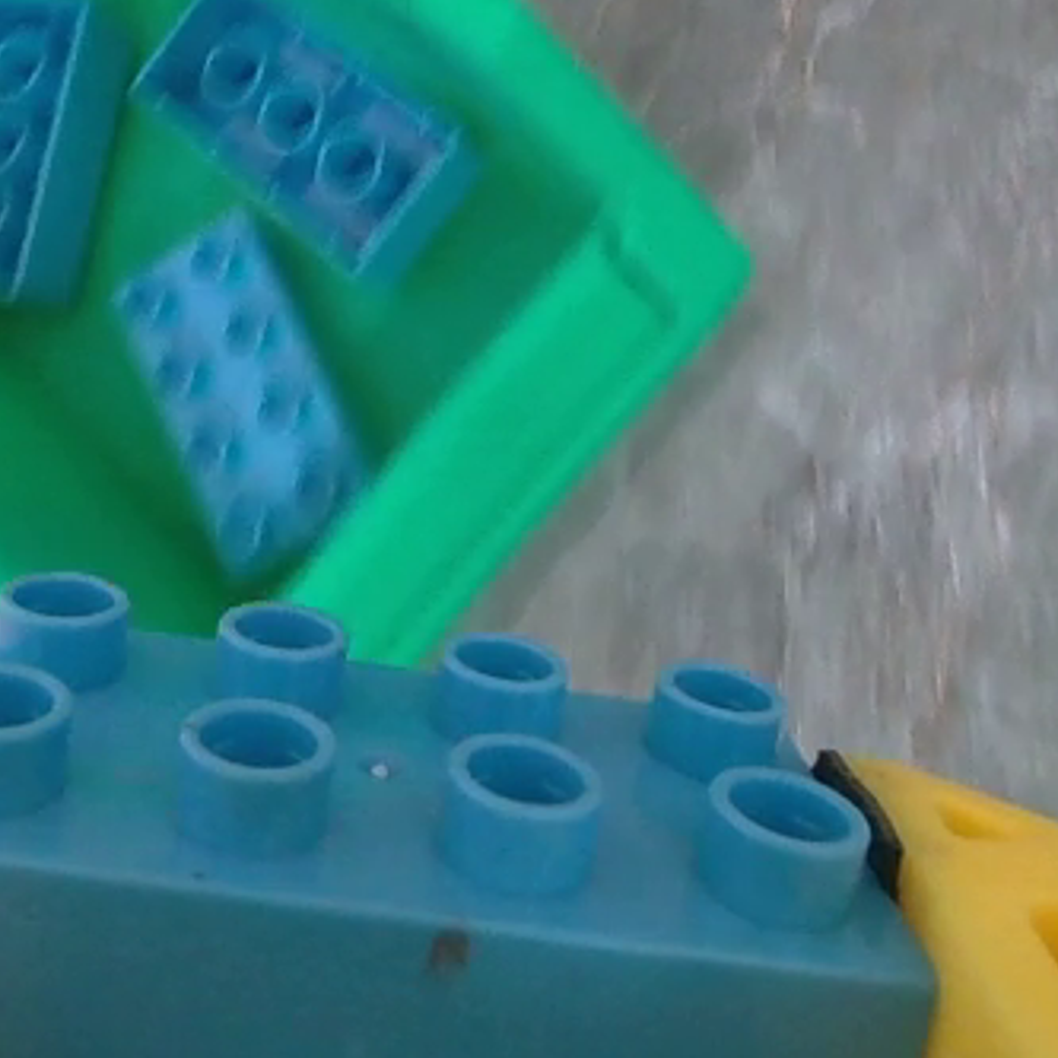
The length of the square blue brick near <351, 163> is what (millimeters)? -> Based on the photo, the length of the square blue brick near <351, 163> is estimated at 66 mm.
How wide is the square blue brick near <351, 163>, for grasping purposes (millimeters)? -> The real width of the square blue brick near <351, 163> is roughly 31 mm.
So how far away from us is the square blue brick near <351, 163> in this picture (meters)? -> The square blue brick near <351, 163> lies at roughly 0.234 m from the camera.
